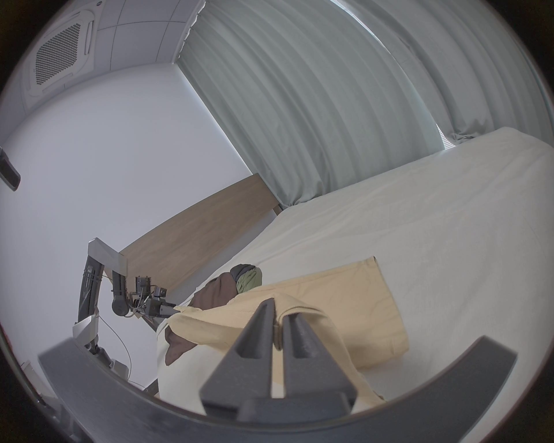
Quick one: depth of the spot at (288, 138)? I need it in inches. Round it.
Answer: 44 inches.
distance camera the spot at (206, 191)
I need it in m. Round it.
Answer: Roughly 1.18 metres.
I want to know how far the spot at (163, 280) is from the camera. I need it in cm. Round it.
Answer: Roughly 77 centimetres from the viewpoint.
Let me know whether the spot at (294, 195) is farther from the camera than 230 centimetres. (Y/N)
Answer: N
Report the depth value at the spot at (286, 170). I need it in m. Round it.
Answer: It's roughly 1.31 metres from the lens.
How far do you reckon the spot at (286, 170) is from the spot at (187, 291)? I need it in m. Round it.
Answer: Straight line: 1.24 metres.
